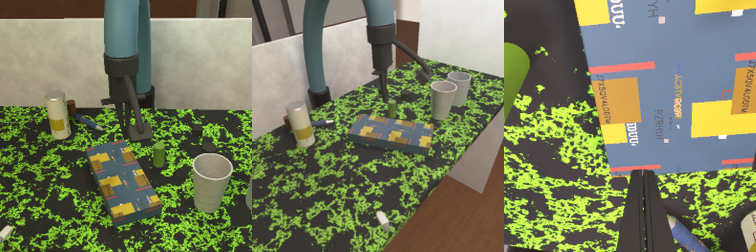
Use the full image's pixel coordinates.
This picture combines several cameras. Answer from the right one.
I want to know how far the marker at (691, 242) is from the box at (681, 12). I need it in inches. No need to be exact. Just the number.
10
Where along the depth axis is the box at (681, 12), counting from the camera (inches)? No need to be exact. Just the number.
6
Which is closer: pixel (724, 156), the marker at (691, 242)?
pixel (724, 156)
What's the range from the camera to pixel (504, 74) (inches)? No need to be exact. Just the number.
7
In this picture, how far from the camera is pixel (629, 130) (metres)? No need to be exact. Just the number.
0.21
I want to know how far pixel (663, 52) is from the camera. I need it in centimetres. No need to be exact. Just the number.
17
